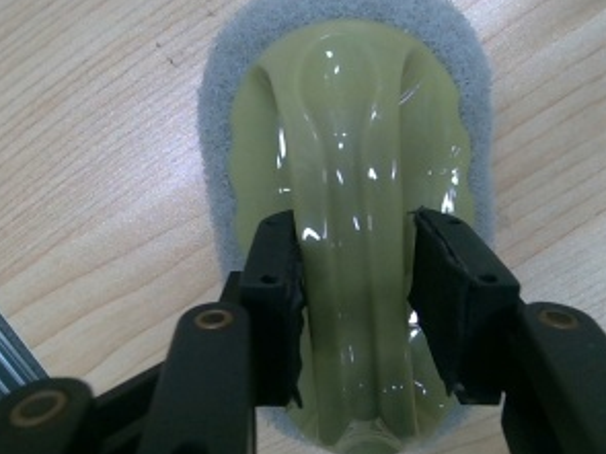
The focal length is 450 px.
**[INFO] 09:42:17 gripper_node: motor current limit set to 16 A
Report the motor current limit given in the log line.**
16 A

**how about the surface at (x=97, y=216), is it farther than 120 mm from the camera**
Yes

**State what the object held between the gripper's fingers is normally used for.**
Scrubbing and cleaning surfaces.

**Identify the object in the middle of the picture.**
It is a scrubber with a green handle and a grey sponge pad.

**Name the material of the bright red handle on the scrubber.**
The handle is green, and looks like plastic.

**How big is the depth gap between the surface at (x=196, y=290) and the surface at (x=350, y=325)?**
About 61 mm

